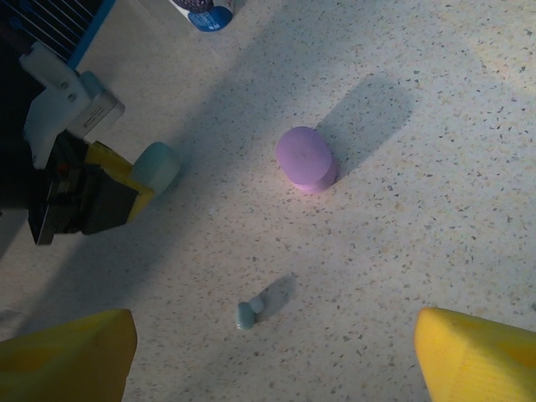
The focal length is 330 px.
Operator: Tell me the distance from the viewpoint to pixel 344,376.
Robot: 21.6 cm.
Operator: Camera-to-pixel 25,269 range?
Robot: 44.2 cm.
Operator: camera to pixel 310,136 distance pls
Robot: 26.6 cm.
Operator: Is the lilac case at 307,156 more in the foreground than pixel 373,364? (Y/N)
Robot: N.
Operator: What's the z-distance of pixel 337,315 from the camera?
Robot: 23.2 cm.
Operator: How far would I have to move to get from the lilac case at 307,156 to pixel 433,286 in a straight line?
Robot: 12.8 cm.
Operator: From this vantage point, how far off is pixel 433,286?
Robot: 21.1 cm.
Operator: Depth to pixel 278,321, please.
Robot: 25.0 cm.
